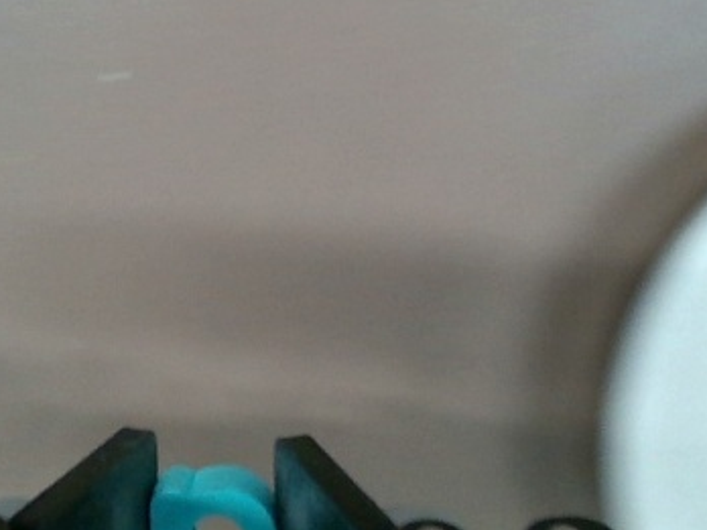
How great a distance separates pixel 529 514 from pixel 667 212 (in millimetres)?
100

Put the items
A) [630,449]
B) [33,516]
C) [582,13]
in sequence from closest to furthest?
[33,516] → [582,13] → [630,449]

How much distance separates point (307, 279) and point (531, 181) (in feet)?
0.226

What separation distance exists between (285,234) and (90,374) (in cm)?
6.7

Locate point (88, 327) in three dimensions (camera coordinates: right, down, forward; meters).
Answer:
(-0.073, 0.017, 0.213)

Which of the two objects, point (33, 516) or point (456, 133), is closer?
point (33, 516)

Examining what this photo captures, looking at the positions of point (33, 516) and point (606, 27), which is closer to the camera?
point (33, 516)

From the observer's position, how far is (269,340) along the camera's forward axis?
8.83 inches

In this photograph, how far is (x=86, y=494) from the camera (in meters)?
0.126

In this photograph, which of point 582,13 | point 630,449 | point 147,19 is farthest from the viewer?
point 630,449

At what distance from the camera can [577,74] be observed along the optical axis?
0.222 meters

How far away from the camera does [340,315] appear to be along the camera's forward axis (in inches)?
8.92

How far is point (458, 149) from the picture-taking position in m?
0.221

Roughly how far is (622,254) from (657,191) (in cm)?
2.1

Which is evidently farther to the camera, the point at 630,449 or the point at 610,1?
the point at 630,449

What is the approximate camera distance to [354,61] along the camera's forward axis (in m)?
0.209

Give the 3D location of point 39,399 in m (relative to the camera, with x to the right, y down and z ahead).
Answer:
(-0.087, 0.037, 0.215)

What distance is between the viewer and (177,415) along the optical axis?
8.83 inches

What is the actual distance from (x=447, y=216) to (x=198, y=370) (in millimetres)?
83

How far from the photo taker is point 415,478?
24.3 centimetres

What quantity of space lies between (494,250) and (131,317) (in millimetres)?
104

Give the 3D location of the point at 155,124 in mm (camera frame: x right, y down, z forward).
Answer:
(-53, -37, 203)

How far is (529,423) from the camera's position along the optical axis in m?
0.246
